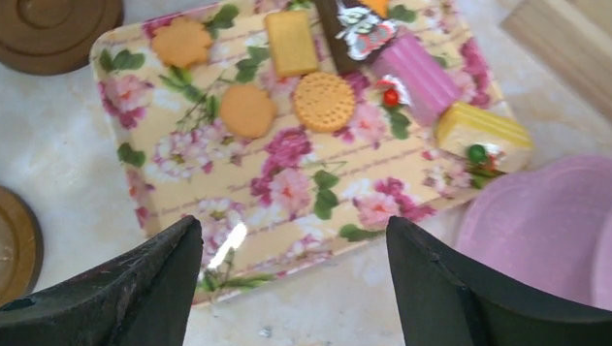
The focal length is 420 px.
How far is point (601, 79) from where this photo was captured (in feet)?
1.116

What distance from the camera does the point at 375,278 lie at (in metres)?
0.309

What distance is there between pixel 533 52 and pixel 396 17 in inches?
5.05

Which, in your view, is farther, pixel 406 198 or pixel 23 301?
pixel 406 198

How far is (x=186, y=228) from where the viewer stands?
132 mm

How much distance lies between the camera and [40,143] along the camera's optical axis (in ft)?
0.984

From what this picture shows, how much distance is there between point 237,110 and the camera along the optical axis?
0.304m

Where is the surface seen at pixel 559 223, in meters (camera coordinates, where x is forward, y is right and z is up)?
(0.334, 0.204, -0.041)

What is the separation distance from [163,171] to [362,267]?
16.2 cm

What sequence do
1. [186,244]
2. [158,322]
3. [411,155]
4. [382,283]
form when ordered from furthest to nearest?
[411,155], [382,283], [186,244], [158,322]

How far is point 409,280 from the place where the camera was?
123 mm

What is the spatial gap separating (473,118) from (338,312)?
0.173 m

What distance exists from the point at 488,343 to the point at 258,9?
1.061 feet

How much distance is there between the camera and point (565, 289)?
32.3cm

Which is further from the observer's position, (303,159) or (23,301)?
(303,159)

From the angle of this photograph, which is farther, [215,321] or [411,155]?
[411,155]

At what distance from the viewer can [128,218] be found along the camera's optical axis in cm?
29.6

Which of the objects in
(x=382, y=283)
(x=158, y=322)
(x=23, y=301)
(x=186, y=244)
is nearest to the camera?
(x=23, y=301)

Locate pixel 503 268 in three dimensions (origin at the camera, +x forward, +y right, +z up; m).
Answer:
(0.320, 0.152, -0.073)

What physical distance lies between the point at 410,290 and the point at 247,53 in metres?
0.261

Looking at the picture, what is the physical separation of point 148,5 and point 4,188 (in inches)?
6.85

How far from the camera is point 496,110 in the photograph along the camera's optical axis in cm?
34.4

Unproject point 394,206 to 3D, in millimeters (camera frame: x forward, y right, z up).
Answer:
(320, 67, -26)
